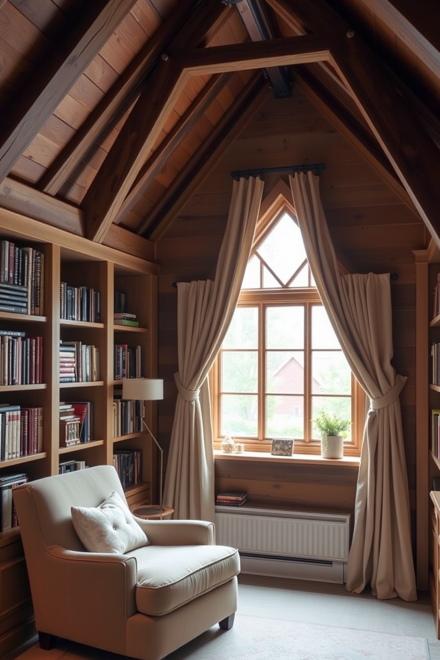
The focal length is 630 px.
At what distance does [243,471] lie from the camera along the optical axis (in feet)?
15.6

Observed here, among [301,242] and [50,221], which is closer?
[50,221]

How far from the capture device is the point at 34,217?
3550mm

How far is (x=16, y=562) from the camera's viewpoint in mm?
3391

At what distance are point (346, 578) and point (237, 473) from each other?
1.08 meters

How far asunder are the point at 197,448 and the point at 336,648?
1771mm

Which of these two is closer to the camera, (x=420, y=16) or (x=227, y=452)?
(x=420, y=16)

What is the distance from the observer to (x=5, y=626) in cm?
331

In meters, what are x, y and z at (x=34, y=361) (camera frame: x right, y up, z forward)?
(-1.08, -0.18, 3.63)

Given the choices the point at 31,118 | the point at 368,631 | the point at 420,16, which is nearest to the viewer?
the point at 420,16

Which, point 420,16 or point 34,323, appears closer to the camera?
point 420,16

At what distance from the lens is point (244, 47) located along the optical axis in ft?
11.3

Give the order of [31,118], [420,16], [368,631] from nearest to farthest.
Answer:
[420,16] → [31,118] → [368,631]

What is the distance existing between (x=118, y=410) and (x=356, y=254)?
2064mm

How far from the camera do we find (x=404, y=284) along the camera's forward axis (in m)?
4.44

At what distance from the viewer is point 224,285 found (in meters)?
4.73

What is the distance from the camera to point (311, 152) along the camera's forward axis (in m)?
4.68

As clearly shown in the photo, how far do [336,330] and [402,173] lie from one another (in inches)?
62.2

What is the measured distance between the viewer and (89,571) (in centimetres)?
314

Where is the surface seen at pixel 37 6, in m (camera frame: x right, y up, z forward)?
(-0.82, 1.45, 2.82)

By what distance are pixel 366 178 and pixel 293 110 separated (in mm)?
776

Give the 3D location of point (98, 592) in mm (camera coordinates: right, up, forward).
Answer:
(-606, -1311, 3120)

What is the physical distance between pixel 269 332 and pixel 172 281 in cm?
88
